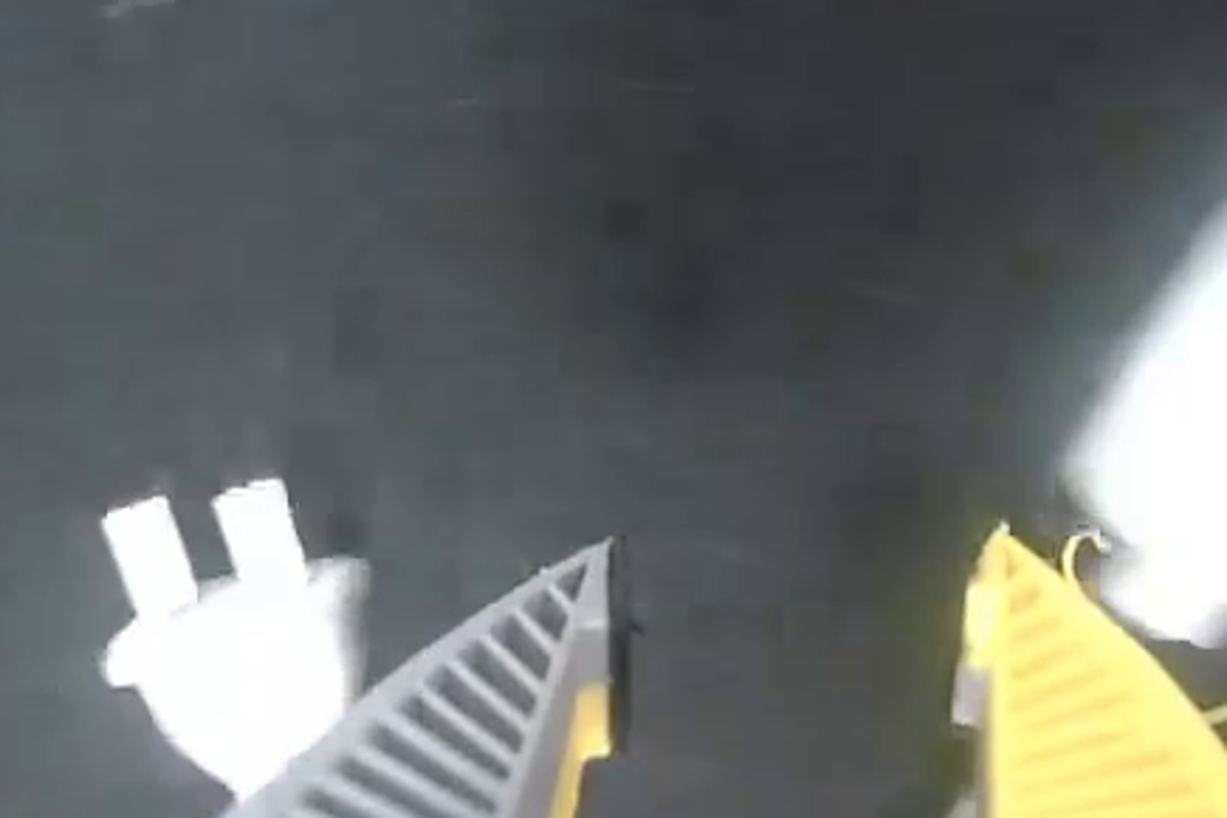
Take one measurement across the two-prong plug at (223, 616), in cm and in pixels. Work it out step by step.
Actual size: about 3.0 cm
Endpoints: (142, 701), (299, 538)
Size in pixels = sqrt((299 - 142)^2 + (701 - 538)^2) = 226 px
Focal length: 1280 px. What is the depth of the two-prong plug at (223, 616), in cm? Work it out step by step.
Depth = focal length * actual size / size in pixels = 1280 * 3.0 / 226 = 17.0 cm
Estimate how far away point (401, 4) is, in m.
0.145
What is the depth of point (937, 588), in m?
0.158
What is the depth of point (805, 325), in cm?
15.2
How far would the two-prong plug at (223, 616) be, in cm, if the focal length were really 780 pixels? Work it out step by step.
Depth = focal length * actual size / size in pixels = 780 * 3.0 / 226 = 10.4 cm
